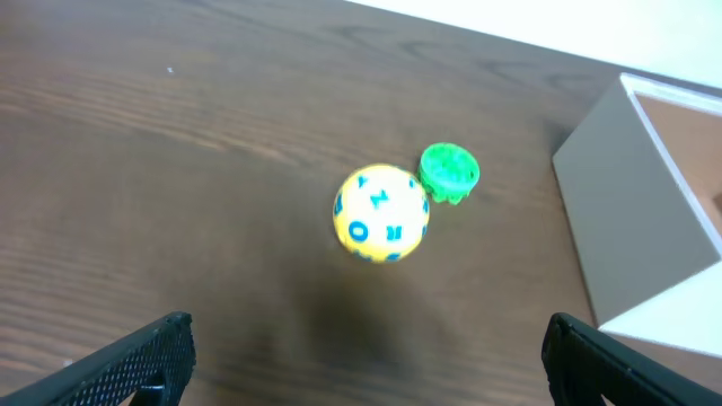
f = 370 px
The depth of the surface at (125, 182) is 27.0 centimetres.
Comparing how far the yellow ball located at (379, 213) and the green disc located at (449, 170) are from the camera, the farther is the green disc.
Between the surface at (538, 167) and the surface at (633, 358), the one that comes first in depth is the surface at (633, 358).
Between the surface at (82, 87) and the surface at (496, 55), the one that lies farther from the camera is the surface at (496, 55).
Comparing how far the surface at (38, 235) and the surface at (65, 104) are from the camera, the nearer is the surface at (38, 235).
